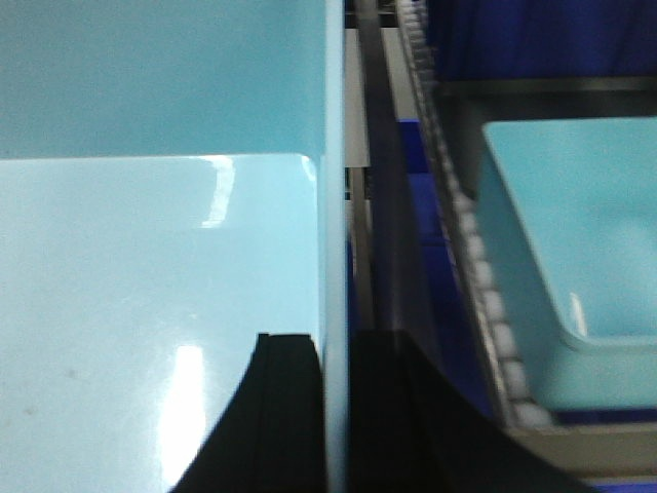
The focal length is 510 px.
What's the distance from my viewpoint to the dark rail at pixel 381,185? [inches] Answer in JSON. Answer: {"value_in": 18.8}
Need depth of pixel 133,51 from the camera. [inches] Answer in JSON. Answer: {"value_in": 7.7}
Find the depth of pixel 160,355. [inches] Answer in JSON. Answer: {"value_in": 7.9}
